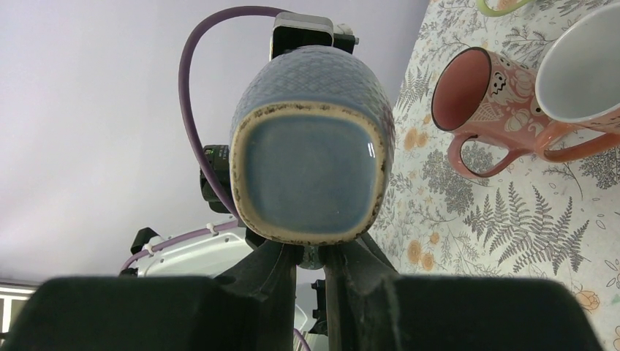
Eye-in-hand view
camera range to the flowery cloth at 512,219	0.367 meters
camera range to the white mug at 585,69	0.253 meters
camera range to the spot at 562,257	0.306 meters
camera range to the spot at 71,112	0.649 meters
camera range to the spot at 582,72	0.253 meters
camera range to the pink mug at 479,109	0.293 meters
